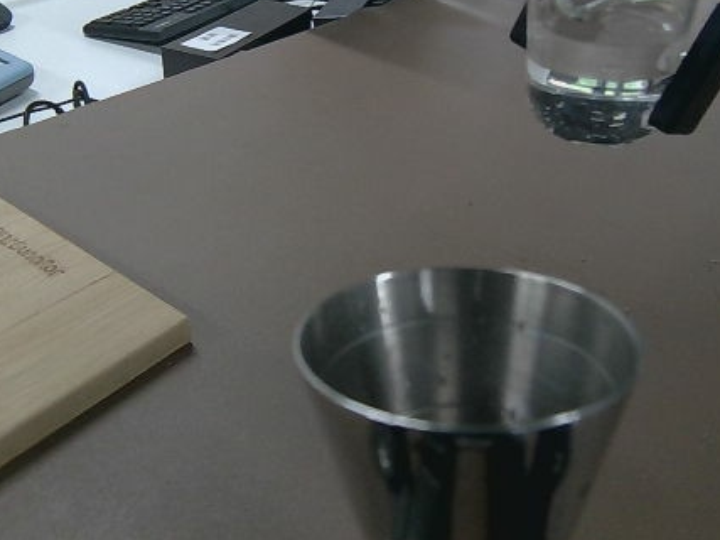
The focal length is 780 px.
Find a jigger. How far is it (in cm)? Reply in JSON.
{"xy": [472, 388], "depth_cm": 19.4}
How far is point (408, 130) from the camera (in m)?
0.681
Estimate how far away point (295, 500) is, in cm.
34.4
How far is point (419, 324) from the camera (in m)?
0.203
